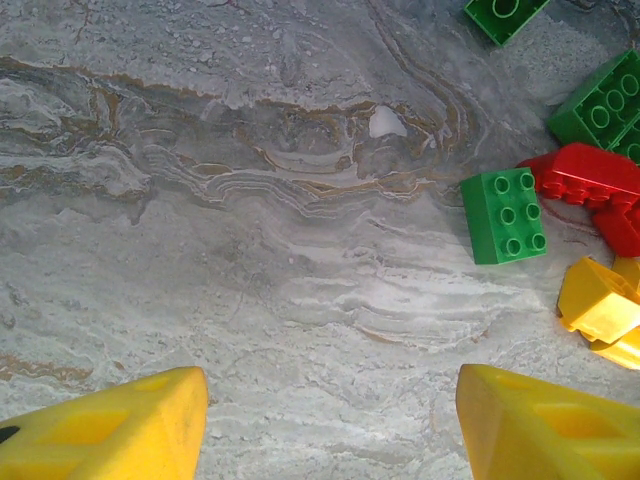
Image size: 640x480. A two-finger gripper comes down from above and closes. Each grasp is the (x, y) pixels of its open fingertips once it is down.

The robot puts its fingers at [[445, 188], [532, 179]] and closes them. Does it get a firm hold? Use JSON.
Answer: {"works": false, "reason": "blocked"}

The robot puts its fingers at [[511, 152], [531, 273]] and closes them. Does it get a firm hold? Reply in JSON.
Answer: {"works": false, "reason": "blocked"}

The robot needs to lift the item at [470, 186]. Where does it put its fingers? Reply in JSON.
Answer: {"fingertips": [[469, 149], [520, 286]]}

